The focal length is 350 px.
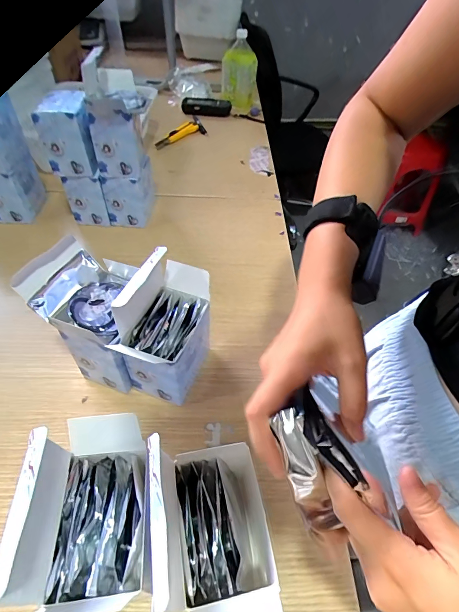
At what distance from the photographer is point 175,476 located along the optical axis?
28.8 centimetres

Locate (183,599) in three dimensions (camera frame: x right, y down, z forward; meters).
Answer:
(-0.031, 0.197, 0.231)

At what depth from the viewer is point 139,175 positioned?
607 mm

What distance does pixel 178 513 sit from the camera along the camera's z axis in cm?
27.1

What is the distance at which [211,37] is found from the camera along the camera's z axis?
1.535 metres

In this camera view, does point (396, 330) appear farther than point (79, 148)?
No

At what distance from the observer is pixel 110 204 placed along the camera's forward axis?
63.7 centimetres

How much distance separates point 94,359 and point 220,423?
0.167m

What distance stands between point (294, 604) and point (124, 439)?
214 millimetres

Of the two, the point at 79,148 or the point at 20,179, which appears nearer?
the point at 79,148

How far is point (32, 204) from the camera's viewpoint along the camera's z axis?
669 mm

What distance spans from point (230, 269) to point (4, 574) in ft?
1.582

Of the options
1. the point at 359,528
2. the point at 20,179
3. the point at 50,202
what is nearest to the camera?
the point at 359,528

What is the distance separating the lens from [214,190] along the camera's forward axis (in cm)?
76.0

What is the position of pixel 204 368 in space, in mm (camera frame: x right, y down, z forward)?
(-34, 85, 467)

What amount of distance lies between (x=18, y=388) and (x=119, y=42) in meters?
1.759

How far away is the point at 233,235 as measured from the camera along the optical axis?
2.206ft

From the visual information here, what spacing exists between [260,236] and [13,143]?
1.580ft

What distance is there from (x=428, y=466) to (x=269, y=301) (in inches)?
12.82

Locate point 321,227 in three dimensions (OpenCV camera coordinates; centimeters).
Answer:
(7.5, -6.4, 28.0)

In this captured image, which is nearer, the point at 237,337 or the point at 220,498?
the point at 220,498

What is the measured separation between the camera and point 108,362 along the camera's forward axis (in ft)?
1.290

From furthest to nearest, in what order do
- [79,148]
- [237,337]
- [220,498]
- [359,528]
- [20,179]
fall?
1. [20,179]
2. [79,148]
3. [237,337]
4. [220,498]
5. [359,528]
